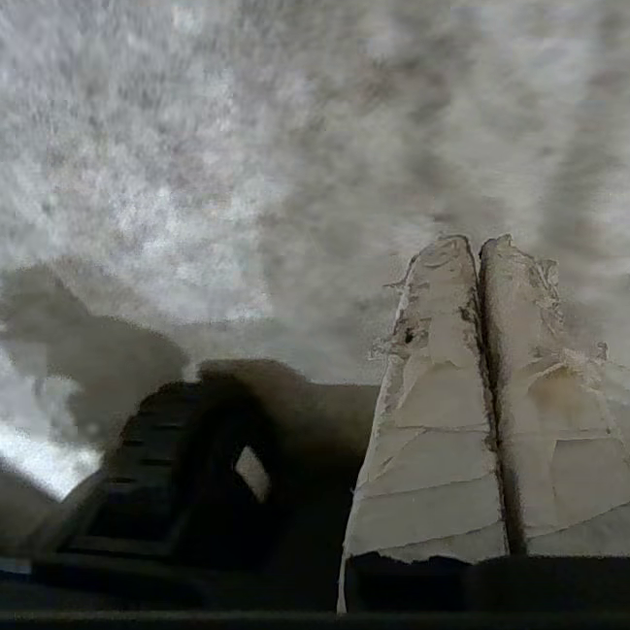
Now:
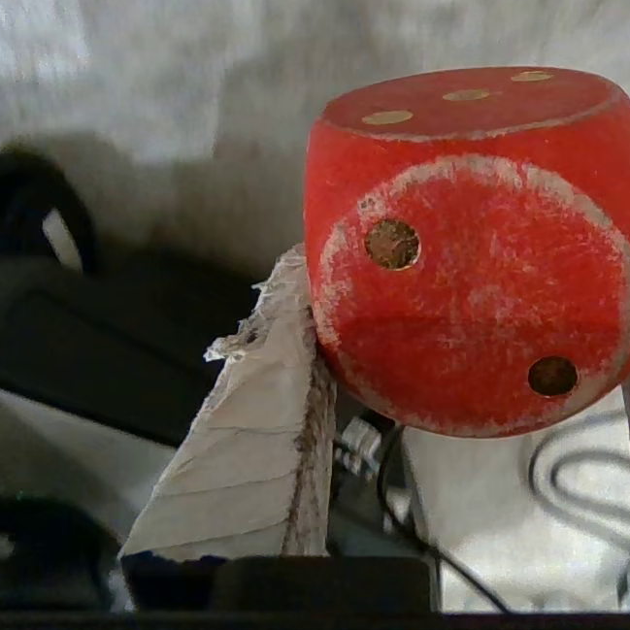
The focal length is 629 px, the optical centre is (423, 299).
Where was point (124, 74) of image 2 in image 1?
[303, 321]
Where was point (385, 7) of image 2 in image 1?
[566, 278]
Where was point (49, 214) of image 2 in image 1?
[243, 449]
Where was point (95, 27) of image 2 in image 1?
[277, 288]
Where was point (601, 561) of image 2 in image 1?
out of view
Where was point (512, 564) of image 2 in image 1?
out of view
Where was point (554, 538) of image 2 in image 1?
out of view
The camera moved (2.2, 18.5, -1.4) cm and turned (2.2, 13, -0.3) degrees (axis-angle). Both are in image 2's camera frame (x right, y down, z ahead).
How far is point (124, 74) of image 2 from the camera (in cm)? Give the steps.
Match in image 1: (303, 321)
Lens distortion: small
Corrected for the turn = (303, 321) rotated by (-2.2, -13, 0.3) degrees = (145, 347)
Shift in y = 347 - 74 = 273 px
Pixels from centre = 347 - 299 = 48 px
Depth = (focal length · move down - pixels from centre · move ahead) / shift = (629 · 18.5 - 48 · (-1.4)) / 273 = (11636.5 - (-67.2)) / 273 = 11703.7 / 273 = 42.9 cm
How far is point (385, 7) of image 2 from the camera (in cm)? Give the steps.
Match in image 1: (566, 278)
Lens distortion: small
Corrected for the turn = (566, 278) rotated by (-2.2, -13, 0.3) degrees = (421, 303)
Shift in y = 303 - 7 = 296 px
Pixels from centre = 303 - 299 = 4 px
Depth = (focal length · move down - pixels from centre · move ahead) / shift = (629 · 18.5 - 4 · (-1.4)) / 296 = (11636.5 - (-5.6)) / 296 = 11642.1 / 296 = 39.3 cm
